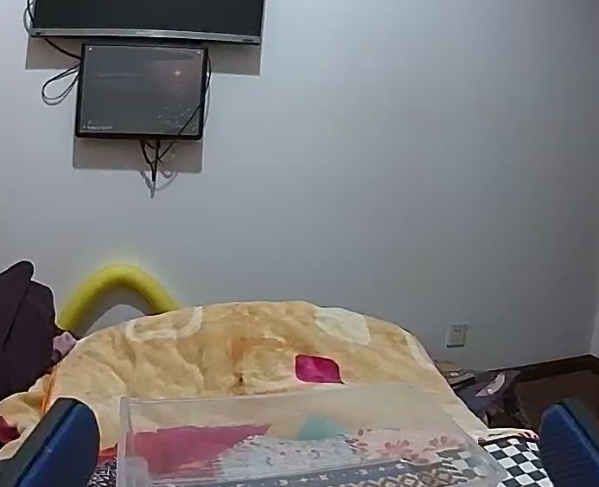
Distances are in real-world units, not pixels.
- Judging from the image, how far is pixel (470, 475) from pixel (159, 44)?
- I'd say 1.51 metres.
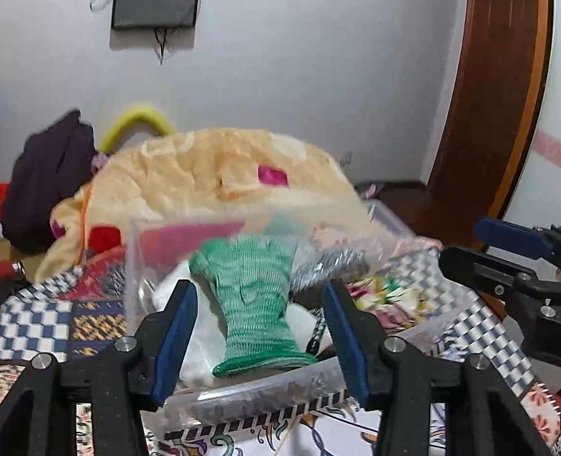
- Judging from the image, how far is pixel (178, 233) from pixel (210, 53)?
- I'd say 1.36 metres.
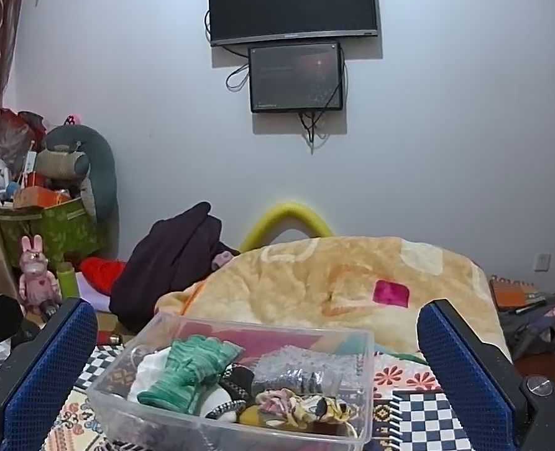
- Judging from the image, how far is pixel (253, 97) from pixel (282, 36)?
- I'd say 0.29 metres.
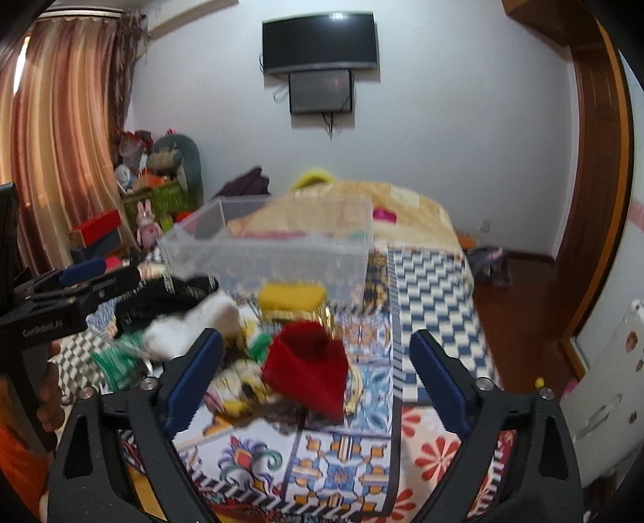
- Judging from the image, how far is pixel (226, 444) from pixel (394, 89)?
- I'd say 1.75 metres.
